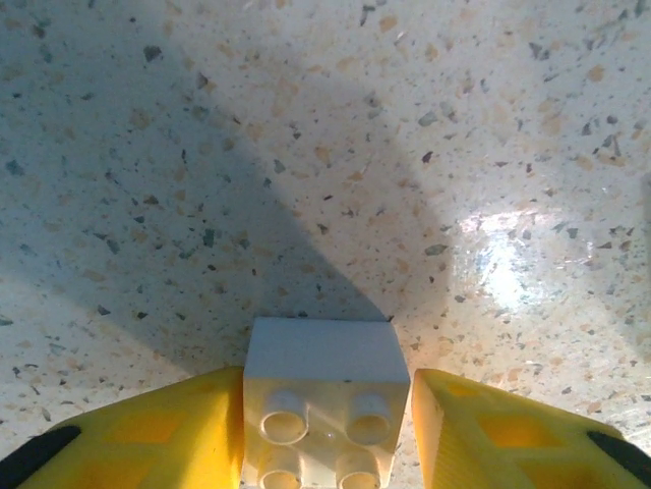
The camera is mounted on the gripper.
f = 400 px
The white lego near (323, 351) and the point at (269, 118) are 4.7 centimeters apart.
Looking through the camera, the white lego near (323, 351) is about 8.1 centimeters away.
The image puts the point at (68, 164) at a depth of 7.5 centimeters.
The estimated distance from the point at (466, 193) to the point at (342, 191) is 2.5 centimeters.
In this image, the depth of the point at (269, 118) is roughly 7.2 centimeters.
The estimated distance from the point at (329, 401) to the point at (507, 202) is 5.4 centimeters.
